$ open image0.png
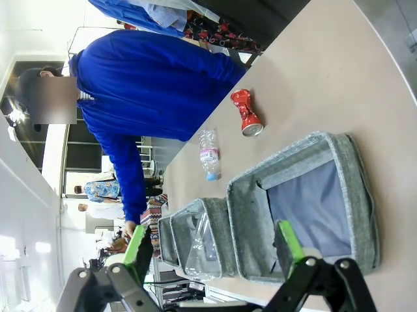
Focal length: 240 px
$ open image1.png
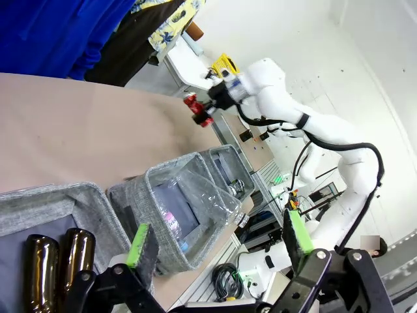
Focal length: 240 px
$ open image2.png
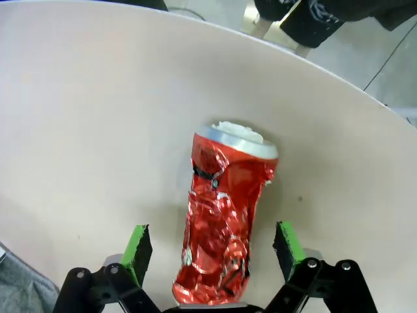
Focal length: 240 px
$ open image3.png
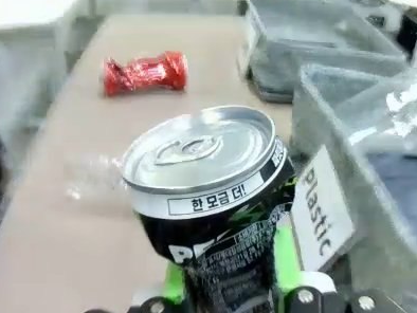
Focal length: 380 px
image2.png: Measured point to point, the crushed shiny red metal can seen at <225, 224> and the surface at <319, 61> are 103 cm apart.
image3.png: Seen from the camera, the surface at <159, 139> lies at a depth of 13 cm.
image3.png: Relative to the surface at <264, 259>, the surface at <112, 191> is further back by 27 cm.
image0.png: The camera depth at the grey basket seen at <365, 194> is 27 cm.
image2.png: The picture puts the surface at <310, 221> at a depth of 17 cm.
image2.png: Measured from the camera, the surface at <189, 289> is 14 cm away.
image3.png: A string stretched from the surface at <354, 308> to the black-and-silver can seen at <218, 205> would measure 5 cm.
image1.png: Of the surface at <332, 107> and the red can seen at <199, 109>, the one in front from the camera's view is the red can seen at <199, 109>.
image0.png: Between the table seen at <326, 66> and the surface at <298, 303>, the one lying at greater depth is the table seen at <326, 66>.
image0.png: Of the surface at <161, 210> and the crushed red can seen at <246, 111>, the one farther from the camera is the surface at <161, 210>.
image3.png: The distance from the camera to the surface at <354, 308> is 9 cm.
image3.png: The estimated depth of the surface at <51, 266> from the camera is 32 cm.
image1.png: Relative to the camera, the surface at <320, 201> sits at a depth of 256 cm.
